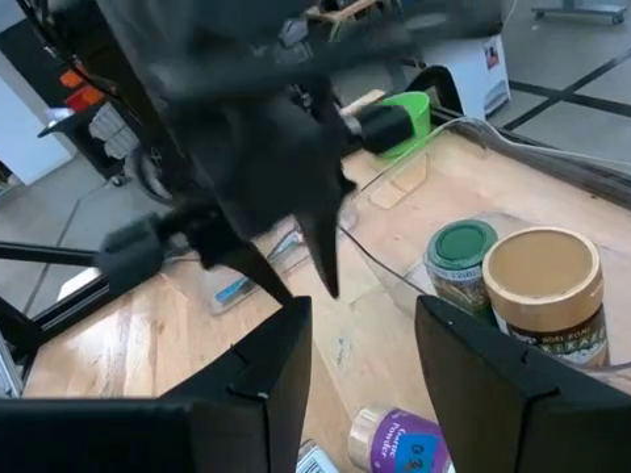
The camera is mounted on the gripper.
Input: Work out how far the brown-lidded can at <540, 284> is from the camera's viewpoint. No need to be exact. Write numbers in words.
Output: two hundred twenty-three millimetres
Input: What's the straight distance from the brown-lidded can at <540, 284> over to the point at <41, 111>? No need to be exact. Write numbers in words.
Output: five thousand three hundred seventy-nine millimetres
Input: The point at <87, 359> or the point at <492, 267>: which one is nearer the camera?
Output: the point at <492, 267>
Input: Please determine whether the point at <327, 360> is closer to the camera than the point at <588, 86>.
Output: yes
Input: Work out how far the point at <41, 111> is from the camera's viewpoint. No need to be exact. Write numbers in words.
Output: four thousand four hundred eighty-six millimetres
Input: Would the point at <588, 138> be farther from the viewpoint than the point at <12, 330>?
Output: yes
